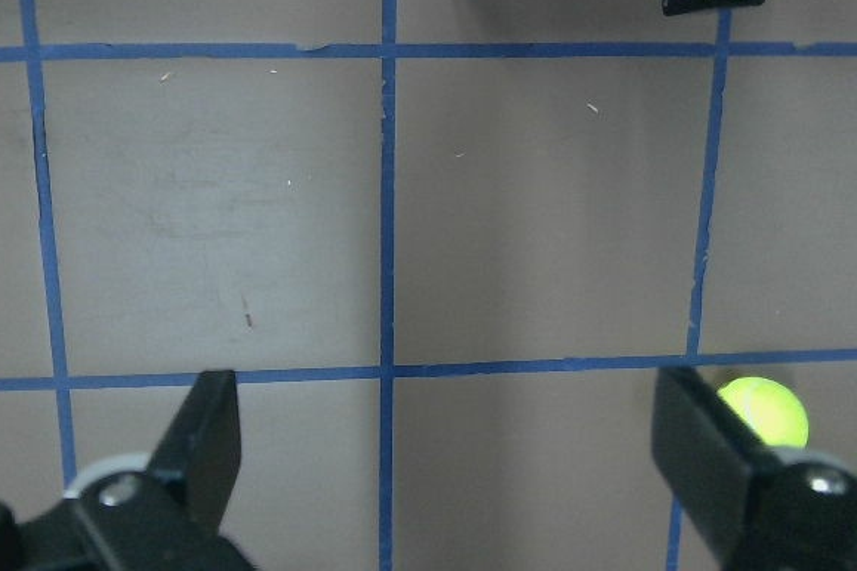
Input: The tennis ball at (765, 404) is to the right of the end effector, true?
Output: Yes.
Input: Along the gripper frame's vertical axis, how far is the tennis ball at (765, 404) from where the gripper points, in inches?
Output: Down by 6.6 inches.
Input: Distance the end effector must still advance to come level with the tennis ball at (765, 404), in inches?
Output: Roughly 12.6 inches.
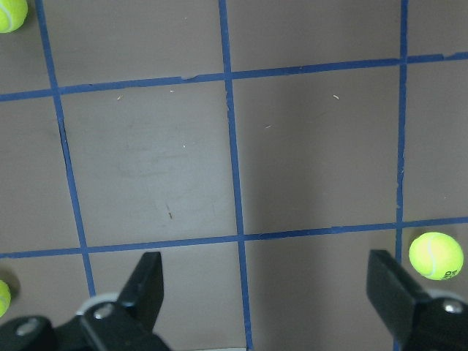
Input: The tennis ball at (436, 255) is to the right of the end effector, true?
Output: Yes.
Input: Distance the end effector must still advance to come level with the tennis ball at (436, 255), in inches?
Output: Roughly 11.4 inches.
